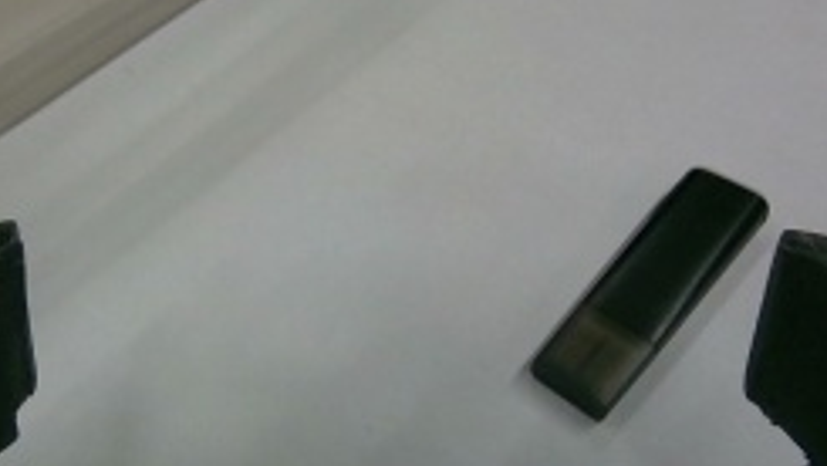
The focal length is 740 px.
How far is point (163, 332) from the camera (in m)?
0.160
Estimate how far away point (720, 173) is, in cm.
15.8
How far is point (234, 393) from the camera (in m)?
0.149
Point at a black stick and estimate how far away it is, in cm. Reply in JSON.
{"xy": [656, 288], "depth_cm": 14.4}
